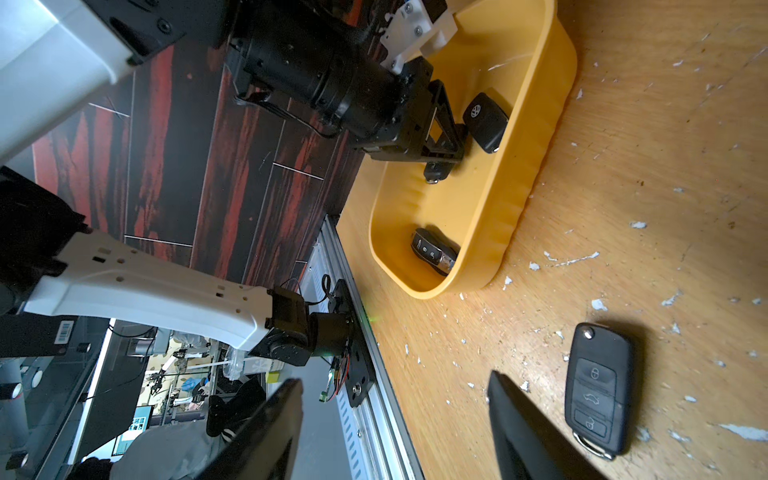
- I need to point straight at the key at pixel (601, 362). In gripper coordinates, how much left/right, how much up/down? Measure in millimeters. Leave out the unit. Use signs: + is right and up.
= 124, -44
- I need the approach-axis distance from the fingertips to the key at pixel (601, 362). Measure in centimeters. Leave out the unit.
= 4.9
